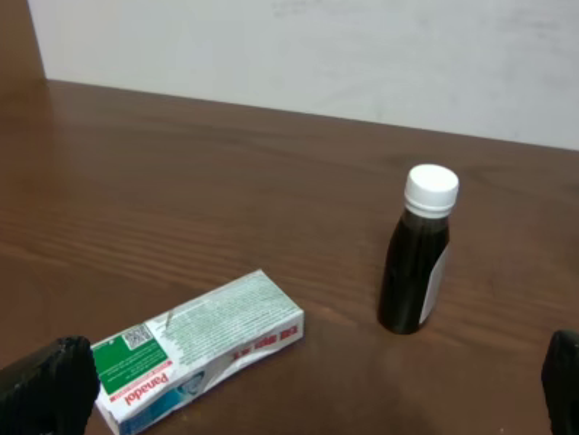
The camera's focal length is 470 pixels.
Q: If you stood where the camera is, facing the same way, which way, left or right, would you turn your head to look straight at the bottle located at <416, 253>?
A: right
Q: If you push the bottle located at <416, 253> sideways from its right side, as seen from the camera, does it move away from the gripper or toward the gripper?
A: toward the gripper
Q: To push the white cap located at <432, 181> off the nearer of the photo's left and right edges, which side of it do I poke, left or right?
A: left
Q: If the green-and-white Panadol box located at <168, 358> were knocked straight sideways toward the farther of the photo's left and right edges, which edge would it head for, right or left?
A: right
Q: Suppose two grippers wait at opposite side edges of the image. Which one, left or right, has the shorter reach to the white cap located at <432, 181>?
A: right
